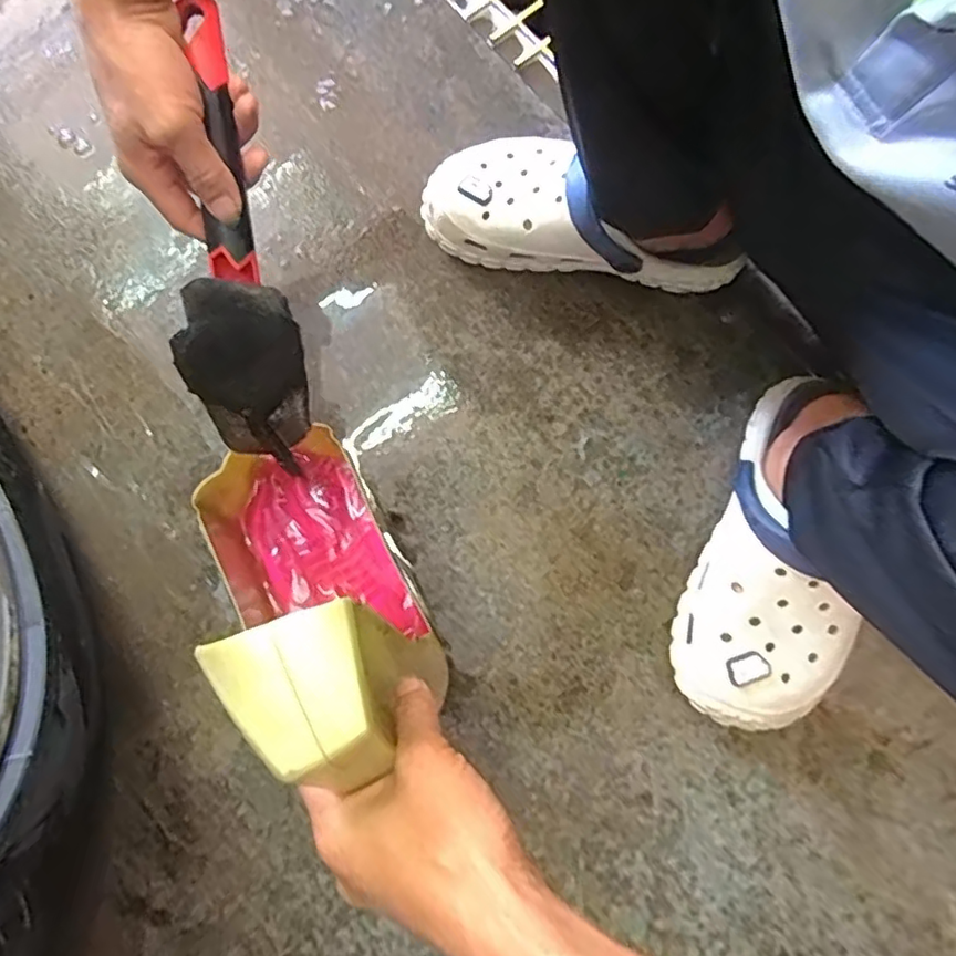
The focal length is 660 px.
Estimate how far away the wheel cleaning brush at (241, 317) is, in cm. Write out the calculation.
Edge pixels: (177, 0), (296, 476)
Physical size parallel to the image plane ≈ 31.0 cm
Size in the image = √((296 - 177)² + (476 - 0)²) = 491 px
Depth = focal length · physical size / size in the image = 660 · 31.0 / 491 = 41.7 cm
